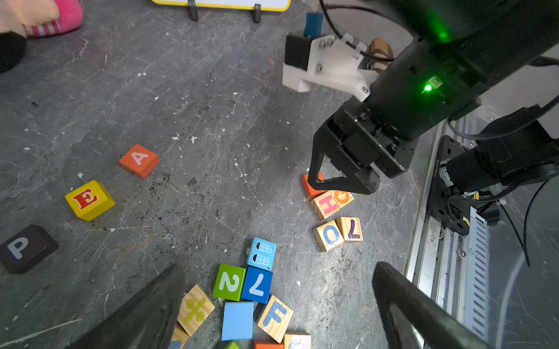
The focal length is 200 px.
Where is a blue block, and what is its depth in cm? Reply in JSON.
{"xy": [237, 313], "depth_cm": 20.0}
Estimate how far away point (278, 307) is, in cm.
21.0
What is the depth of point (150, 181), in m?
0.250
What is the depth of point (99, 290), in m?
0.194
